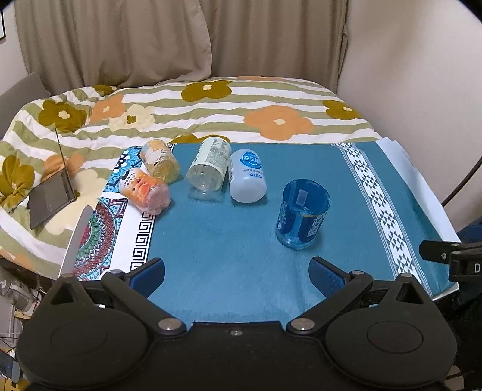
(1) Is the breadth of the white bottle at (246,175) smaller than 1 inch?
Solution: no
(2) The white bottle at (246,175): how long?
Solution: 3.6 inches
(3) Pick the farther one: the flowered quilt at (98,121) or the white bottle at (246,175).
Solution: the flowered quilt
